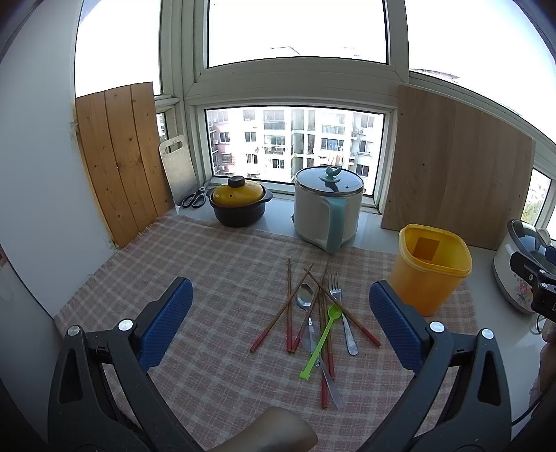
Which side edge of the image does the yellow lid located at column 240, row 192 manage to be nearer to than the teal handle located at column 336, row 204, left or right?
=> Left
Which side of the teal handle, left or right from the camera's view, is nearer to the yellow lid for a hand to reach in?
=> Left
